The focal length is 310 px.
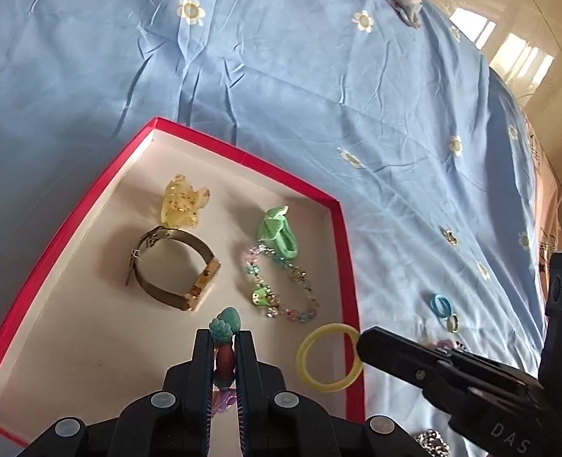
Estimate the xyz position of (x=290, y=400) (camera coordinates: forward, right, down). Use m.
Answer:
(0.075, 0.004, 0.046)

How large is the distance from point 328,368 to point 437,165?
54.5 cm

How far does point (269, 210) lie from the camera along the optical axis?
28.2 centimetres

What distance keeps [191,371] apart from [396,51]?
0.649 meters

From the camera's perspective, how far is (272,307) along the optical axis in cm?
22.4

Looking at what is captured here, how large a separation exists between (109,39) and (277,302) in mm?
399

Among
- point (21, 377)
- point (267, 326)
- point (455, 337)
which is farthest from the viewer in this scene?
point (455, 337)

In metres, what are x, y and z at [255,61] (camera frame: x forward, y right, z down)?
(0.433, -0.028, -0.258)

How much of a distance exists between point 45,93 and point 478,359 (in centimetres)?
49.4

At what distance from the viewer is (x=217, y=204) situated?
0.272 meters

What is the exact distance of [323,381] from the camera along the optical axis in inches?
7.94

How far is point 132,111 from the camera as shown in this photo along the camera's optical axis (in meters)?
0.333

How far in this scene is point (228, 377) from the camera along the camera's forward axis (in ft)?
0.329

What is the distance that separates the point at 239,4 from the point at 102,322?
471 millimetres

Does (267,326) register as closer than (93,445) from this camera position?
No

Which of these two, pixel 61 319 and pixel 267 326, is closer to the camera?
pixel 61 319

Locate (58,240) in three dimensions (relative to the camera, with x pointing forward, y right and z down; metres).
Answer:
(0.142, -0.123, 0.004)

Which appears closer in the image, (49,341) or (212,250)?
(49,341)

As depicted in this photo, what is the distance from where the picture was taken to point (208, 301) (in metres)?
0.202

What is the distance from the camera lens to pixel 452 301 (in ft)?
1.204

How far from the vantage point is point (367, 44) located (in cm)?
50.1

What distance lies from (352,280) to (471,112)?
661mm

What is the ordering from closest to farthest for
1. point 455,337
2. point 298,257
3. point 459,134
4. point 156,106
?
point 298,257, point 455,337, point 156,106, point 459,134
